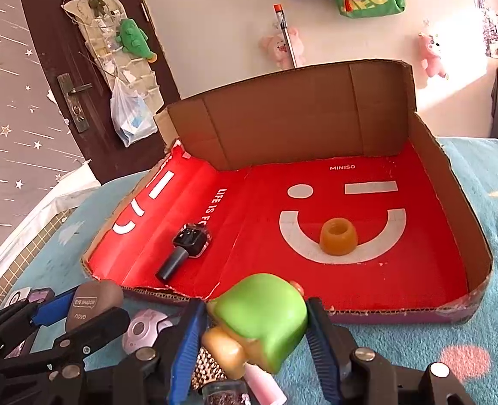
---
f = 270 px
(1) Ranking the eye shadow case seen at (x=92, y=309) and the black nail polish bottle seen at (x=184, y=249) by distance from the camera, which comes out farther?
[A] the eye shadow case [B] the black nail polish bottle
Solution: [B]
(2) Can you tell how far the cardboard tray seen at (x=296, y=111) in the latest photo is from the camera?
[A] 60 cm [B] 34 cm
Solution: [B]
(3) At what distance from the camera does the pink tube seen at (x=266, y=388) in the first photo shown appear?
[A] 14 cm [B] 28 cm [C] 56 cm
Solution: [A]
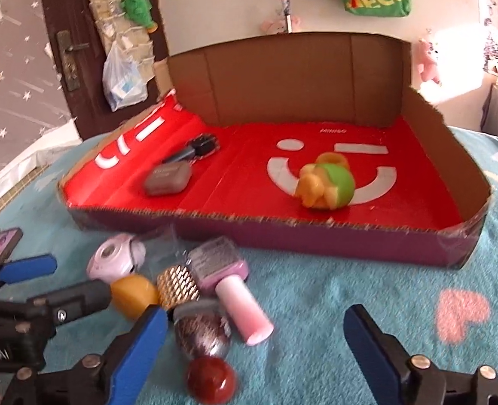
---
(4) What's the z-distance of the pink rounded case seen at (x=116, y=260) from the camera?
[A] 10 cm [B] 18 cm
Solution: [B]
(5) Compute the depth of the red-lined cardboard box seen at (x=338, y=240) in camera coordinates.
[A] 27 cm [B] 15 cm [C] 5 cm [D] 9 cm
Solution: [B]
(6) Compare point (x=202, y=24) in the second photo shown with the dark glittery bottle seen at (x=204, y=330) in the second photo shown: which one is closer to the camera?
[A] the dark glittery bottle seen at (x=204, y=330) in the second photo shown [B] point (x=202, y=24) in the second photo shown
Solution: [A]
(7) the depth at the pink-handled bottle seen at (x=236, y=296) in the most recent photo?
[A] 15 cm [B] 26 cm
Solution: [A]
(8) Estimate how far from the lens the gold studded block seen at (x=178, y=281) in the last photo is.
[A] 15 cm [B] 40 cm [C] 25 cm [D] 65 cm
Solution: [A]
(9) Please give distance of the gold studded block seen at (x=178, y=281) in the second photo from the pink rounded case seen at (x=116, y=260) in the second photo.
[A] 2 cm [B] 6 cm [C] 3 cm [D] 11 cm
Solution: [B]
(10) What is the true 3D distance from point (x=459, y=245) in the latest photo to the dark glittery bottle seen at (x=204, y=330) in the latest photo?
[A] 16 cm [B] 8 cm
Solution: [A]
